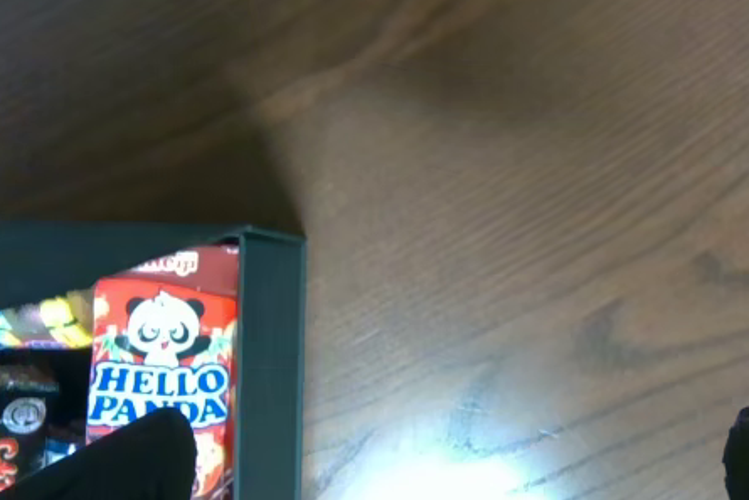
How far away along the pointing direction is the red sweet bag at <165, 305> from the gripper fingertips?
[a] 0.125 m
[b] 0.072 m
[a]
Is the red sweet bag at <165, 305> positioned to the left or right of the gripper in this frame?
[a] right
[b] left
[b]
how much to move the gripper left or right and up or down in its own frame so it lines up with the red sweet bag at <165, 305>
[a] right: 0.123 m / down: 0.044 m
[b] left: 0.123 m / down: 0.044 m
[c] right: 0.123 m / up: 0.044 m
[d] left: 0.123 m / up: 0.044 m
[b]
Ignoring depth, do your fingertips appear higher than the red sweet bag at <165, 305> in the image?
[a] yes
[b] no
[b]
